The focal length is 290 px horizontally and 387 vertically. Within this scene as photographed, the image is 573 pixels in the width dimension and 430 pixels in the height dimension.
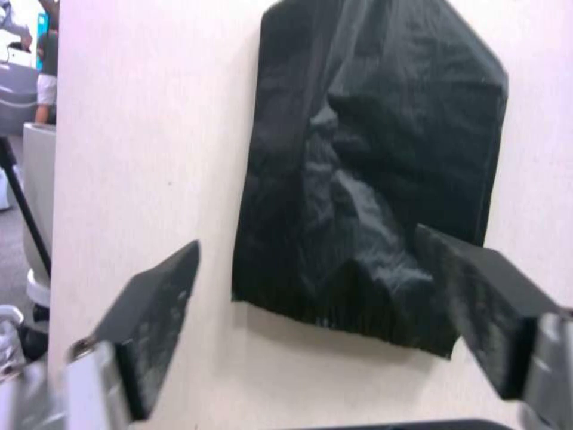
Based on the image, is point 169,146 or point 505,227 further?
point 169,146

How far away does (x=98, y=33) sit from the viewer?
0.502 m

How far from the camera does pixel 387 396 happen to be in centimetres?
42.3

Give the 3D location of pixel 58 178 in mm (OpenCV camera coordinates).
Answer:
(-451, -58, 564)

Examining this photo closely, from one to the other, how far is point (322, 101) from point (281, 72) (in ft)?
0.218

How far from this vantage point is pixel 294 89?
0.374 meters

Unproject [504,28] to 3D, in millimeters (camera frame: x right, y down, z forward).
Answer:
(257, -167, 335)

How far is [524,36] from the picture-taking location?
33.0 centimetres

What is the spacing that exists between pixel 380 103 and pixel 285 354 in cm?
31.5

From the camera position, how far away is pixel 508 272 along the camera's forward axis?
0.087m

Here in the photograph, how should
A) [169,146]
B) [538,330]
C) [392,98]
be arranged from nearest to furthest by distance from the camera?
[538,330], [392,98], [169,146]

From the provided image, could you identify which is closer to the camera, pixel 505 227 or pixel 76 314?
pixel 505 227

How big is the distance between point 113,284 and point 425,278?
21.29 inches

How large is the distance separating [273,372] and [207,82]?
365mm

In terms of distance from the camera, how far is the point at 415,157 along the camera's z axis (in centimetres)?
34.3

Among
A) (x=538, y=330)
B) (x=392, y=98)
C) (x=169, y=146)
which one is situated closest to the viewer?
(x=538, y=330)

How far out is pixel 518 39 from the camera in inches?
13.06

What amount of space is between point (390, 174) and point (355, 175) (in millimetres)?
42

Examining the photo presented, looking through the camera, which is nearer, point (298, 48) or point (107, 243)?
point (298, 48)

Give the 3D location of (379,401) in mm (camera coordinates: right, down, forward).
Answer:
(140, 207, 427)

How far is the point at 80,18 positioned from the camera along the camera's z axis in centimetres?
51.0

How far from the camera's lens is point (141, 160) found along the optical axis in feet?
1.648

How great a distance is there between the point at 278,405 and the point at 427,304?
273 mm
